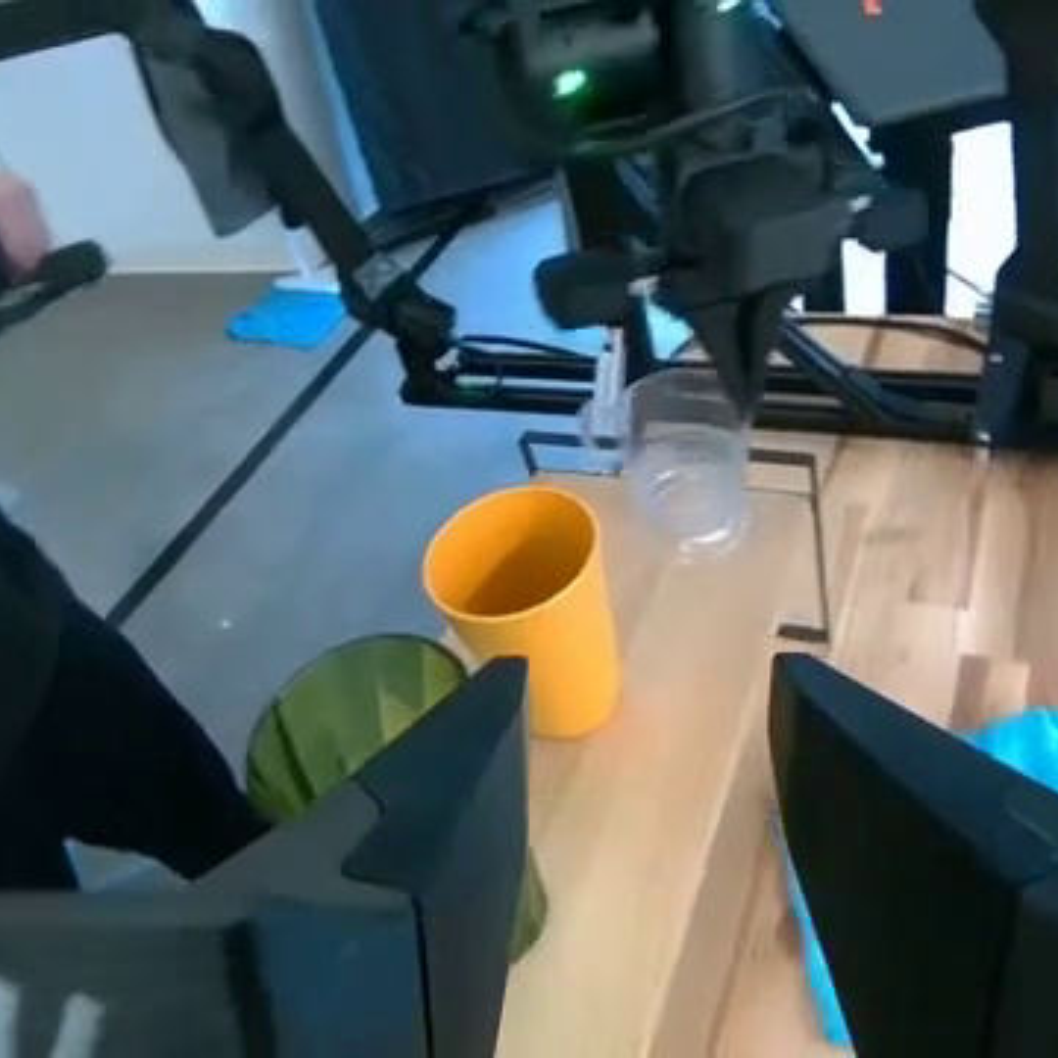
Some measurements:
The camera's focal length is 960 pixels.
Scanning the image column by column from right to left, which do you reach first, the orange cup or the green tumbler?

the orange cup

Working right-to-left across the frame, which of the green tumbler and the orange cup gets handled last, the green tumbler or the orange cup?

the green tumbler

